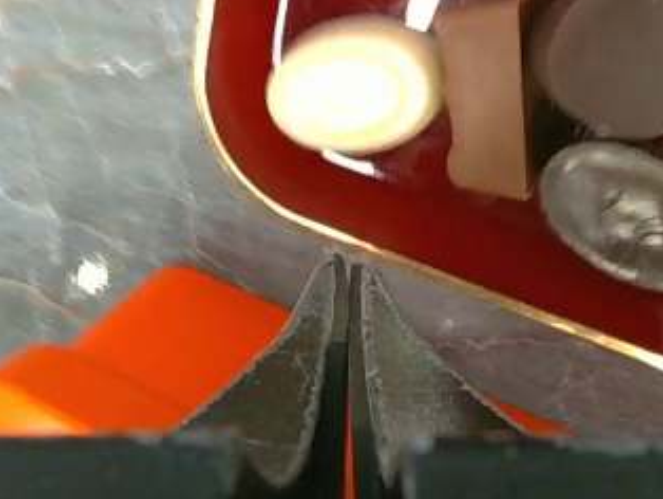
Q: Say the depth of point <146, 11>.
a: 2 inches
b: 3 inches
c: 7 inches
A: c: 7 inches
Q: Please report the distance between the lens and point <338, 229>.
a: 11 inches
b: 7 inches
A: b: 7 inches
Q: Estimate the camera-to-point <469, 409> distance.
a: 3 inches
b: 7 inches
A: a: 3 inches
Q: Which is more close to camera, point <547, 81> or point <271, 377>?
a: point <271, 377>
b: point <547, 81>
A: a: point <271, 377>
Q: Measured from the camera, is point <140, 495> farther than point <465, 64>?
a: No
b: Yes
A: a: No
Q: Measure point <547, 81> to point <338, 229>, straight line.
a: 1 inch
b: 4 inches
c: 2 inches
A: c: 2 inches
